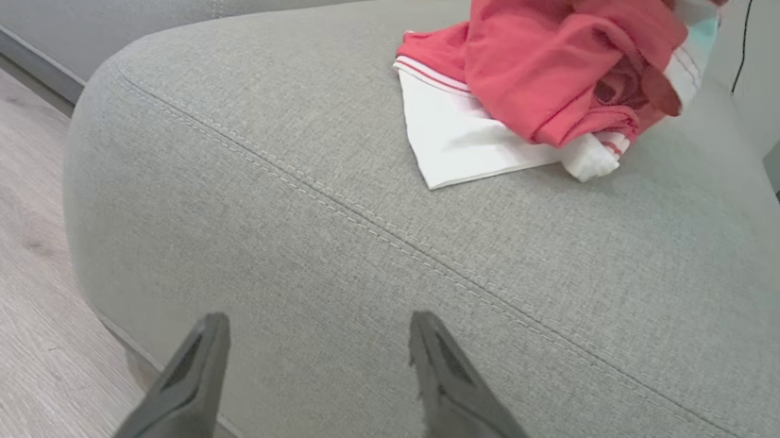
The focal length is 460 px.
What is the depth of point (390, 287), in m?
0.244
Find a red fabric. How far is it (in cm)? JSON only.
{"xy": [558, 52], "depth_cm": 25.9}
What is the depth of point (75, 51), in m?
0.721
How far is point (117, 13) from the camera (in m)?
0.635
